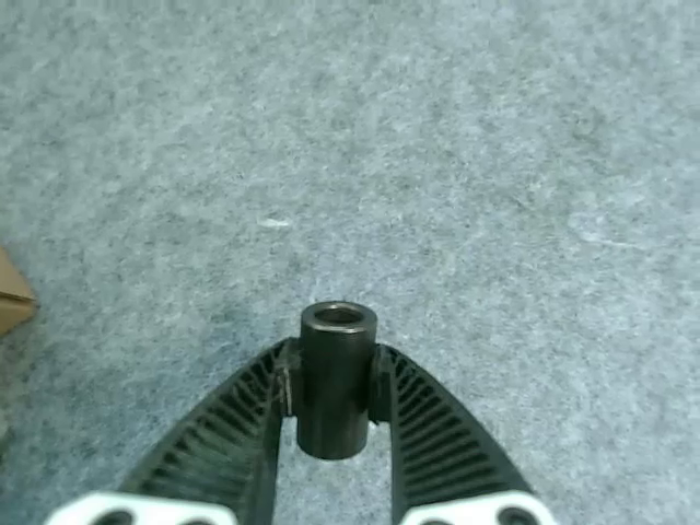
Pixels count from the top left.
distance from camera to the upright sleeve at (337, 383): 117mm
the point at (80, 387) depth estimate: 177mm
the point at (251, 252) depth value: 185mm
